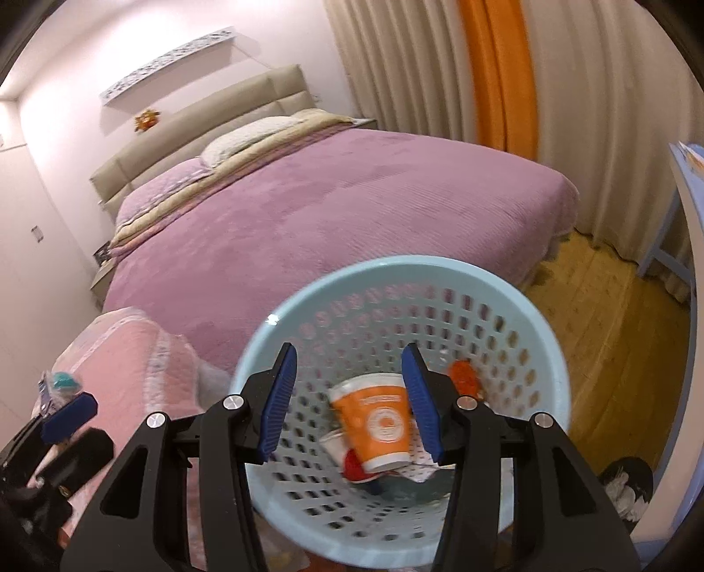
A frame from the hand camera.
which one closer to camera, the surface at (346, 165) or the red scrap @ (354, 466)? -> The red scrap @ (354, 466)
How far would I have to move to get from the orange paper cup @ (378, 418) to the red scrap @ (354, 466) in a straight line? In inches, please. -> 2.5 in
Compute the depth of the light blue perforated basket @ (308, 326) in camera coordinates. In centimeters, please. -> 26.8 cm
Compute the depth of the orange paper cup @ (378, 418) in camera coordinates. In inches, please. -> 10.4 in
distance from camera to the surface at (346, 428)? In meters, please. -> 0.273 m
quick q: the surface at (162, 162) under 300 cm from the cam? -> Yes
